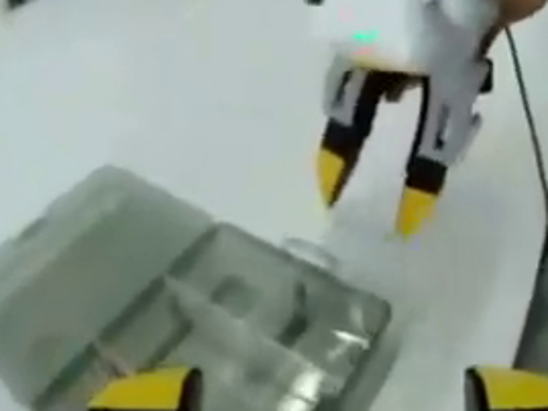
Identify whichever of the spot at pixel <90, 198> and the spot at pixel <373, 110> lies farther from the camera.
Options: the spot at pixel <90, 198> | the spot at pixel <373, 110>
Answer:
the spot at pixel <90, 198>
How far does the camera sit from the spot at pixel <451, 29>?
Options: 8.1 cm | 15.6 cm
Answer:
15.6 cm
Measure how far the spot at pixel <310, 25> and the spot at pixel <5, 49> are from each other.
Options: 255.3 cm | 120.7 cm | 57.1 cm
Answer:
57.1 cm
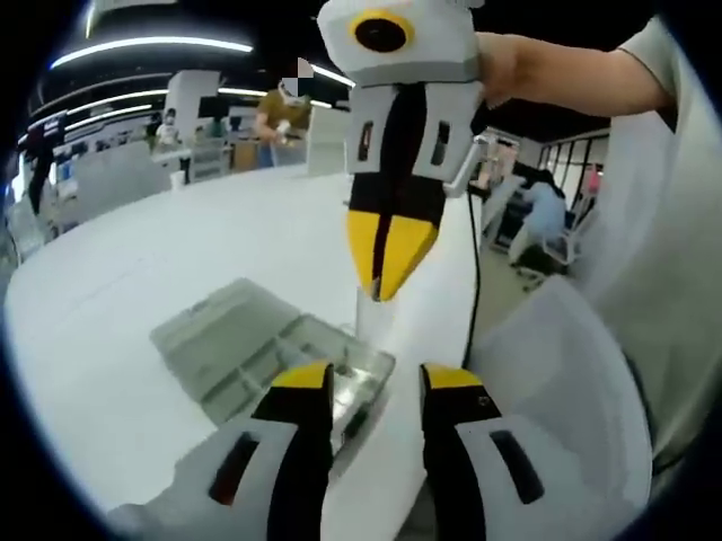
Identify whichever of the spot at pixel <375, 411> and the spot at pixel <408, 64> lies farther from the camera.
Options: the spot at pixel <375, 411> | the spot at pixel <408, 64>
Answer:
the spot at pixel <375, 411>
How far does the camera sit from the spot at pixel <543, 277>?
Options: 218.3 cm | 329.3 cm | 144.7 cm
Answer:
218.3 cm
Measure how far the spot at pixel <375, 411> and the spot at pixel <529, 225> are from each other.
Options: 51.0 cm | 151.7 cm | 261.5 cm | 88.0 cm
Answer:
261.5 cm
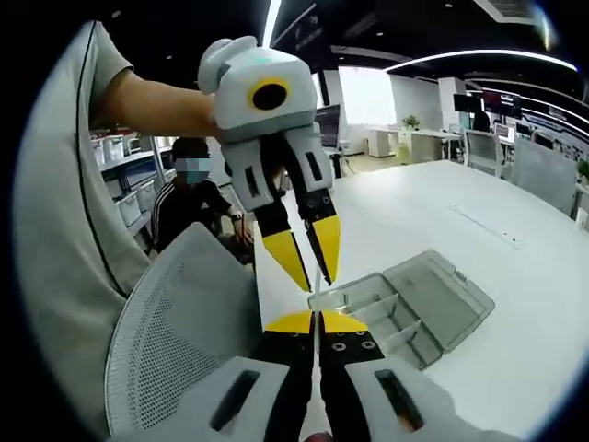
Identify whichever of the spot at pixel <278, 117> and the spot at pixel <413, 187> lies farther from the camera.
Options: the spot at pixel <413, 187> | the spot at pixel <278, 117>
Answer:
the spot at pixel <413, 187>
How far does the camera sit from the spot at pixel <294, 63>?
Options: 8.8 cm | 22.8 cm | 14.2 cm
Answer:
8.8 cm
Measure how far the spot at pixel <294, 63> and the spot at pixel <271, 177> are from each other.
Options: 16.7 cm | 9.1 cm
Answer:
9.1 cm
